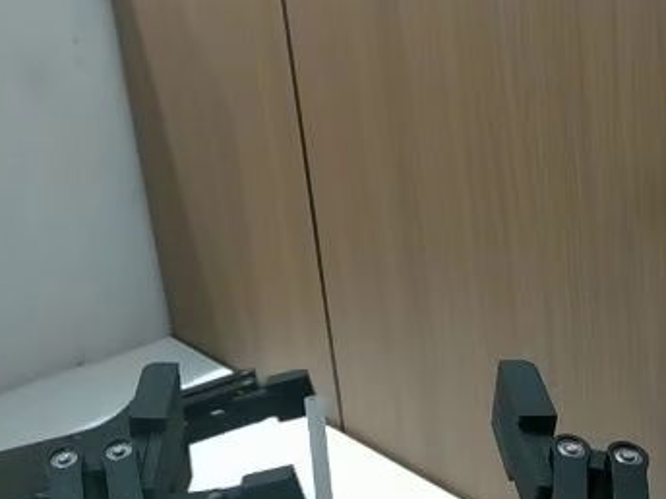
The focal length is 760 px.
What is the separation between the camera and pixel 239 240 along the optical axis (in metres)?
0.78

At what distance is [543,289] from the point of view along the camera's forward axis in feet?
1.56

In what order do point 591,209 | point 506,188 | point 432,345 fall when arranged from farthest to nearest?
point 432,345, point 506,188, point 591,209

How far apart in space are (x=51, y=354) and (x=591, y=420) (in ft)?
2.20

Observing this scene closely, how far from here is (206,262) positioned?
33.99 inches

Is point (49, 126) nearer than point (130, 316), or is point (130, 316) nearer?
point (49, 126)

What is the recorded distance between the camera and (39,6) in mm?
835

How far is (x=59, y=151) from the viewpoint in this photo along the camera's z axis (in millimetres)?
879

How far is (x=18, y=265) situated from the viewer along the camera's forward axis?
2.872ft

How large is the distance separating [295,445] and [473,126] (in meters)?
0.36

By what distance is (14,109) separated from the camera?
0.84m

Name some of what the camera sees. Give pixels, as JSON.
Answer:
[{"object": "straw", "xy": [320, 472]}]

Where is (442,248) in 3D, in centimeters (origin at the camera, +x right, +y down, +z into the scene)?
(7.6, -0.1, 53.9)

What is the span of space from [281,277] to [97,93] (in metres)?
0.35

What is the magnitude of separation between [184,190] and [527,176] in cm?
48.8

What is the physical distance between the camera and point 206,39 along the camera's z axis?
2.370 ft

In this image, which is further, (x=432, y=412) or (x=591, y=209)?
(x=432, y=412)

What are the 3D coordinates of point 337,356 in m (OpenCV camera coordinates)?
(0.003, 0.096, 0.692)
